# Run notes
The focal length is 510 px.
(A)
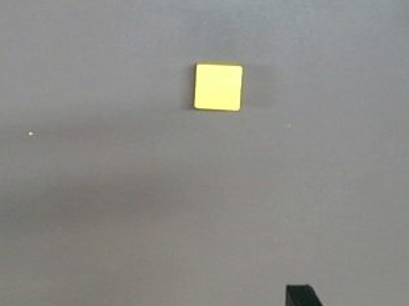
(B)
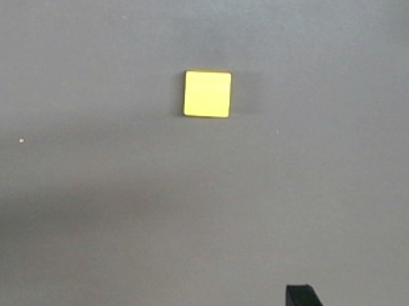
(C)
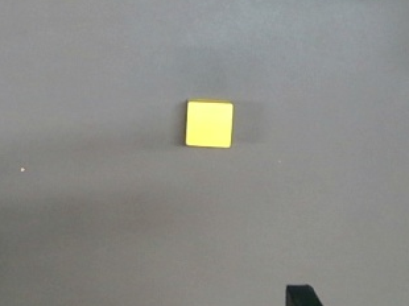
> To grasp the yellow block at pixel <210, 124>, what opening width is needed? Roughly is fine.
The real-world width of the yellow block at pixel <210, 124> is close to 5 cm.
